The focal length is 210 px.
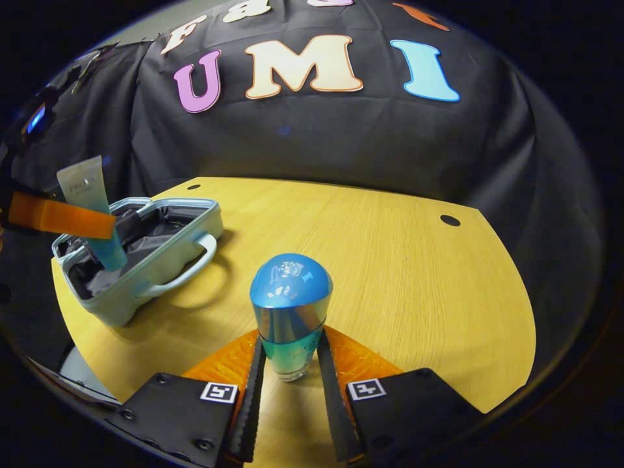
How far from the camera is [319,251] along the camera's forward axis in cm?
37.0

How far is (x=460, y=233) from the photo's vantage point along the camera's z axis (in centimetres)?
42.2

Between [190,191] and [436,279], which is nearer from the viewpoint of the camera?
[436,279]

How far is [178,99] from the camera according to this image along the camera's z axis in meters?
0.574

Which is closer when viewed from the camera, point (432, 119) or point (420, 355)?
point (420, 355)

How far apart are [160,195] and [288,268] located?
840mm

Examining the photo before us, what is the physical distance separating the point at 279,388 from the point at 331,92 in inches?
29.29

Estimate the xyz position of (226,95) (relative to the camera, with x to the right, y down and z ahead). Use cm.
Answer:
(-28.8, -57.3, 54.7)

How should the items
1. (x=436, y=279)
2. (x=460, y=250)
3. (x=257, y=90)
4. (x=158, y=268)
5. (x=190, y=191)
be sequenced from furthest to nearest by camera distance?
(x=190, y=191) → (x=257, y=90) → (x=460, y=250) → (x=436, y=279) → (x=158, y=268)

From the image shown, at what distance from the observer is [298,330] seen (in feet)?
0.299

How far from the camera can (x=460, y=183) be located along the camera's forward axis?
0.537 m

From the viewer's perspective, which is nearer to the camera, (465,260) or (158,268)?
(158,268)

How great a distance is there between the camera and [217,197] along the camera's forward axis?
0.596 metres

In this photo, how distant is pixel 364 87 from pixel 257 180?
0.524 metres

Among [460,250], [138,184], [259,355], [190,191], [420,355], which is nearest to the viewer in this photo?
[259,355]

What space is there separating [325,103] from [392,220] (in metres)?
0.433

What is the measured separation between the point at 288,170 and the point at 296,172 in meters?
0.027

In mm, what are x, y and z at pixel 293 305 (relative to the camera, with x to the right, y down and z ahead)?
(-7, 33, 82)

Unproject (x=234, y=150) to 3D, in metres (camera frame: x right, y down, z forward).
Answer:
(-0.279, -0.357, 0.685)

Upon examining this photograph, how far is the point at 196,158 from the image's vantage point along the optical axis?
29.32 inches

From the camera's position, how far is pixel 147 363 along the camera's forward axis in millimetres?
150

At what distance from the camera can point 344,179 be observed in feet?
2.148

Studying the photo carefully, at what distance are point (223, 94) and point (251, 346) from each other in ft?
2.744
